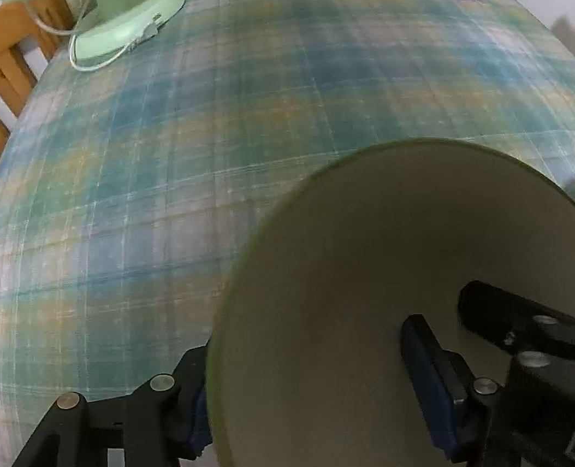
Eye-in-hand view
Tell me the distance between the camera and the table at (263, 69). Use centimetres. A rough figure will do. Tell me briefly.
Roughly 26 cm.
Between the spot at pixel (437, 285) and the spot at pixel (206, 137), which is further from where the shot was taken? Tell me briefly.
Probably the spot at pixel (206, 137).
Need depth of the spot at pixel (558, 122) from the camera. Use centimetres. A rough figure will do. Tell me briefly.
22 cm from the camera.
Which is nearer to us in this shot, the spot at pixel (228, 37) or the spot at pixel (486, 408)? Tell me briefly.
Pretty sure it's the spot at pixel (486, 408).
